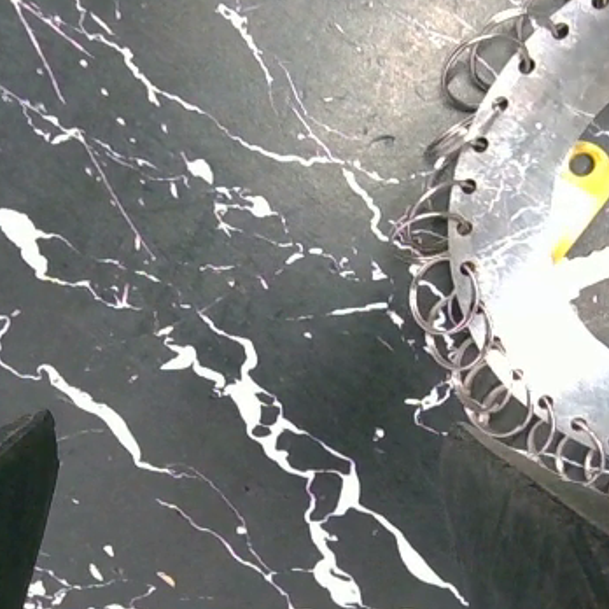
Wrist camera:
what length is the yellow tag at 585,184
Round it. 0.03 meters
